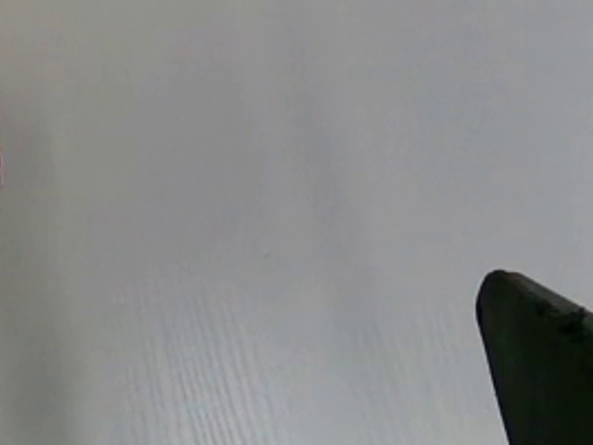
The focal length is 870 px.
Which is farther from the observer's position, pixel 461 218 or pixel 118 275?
pixel 461 218

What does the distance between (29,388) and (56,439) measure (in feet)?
0.07

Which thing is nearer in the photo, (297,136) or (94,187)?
(94,187)

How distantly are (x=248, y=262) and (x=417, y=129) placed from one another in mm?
109

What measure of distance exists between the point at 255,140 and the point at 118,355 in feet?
0.37

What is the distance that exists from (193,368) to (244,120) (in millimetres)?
114

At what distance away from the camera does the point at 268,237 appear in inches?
15.28

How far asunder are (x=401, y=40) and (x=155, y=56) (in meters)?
0.12

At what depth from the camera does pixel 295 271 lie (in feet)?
1.28

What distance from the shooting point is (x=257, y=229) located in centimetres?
38.7

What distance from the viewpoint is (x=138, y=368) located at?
360 mm

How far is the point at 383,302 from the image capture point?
15.77 inches

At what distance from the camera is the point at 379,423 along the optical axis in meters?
0.39

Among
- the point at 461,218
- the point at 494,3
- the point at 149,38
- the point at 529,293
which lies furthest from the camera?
the point at 494,3

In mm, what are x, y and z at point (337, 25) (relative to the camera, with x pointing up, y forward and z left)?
(96, 419, -20)

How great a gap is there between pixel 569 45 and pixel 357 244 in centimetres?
16.7

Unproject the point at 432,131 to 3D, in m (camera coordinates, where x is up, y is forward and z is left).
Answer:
(0.045, 0.425, -0.066)

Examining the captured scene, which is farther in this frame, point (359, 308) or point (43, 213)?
point (359, 308)

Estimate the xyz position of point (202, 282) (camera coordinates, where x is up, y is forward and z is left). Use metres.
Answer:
(-0.026, 0.375, 0.041)

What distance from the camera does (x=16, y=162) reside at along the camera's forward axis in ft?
1.18

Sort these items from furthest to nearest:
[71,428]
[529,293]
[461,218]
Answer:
1. [461,218]
2. [71,428]
3. [529,293]

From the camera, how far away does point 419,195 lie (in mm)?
416

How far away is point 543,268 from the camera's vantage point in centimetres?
43.1
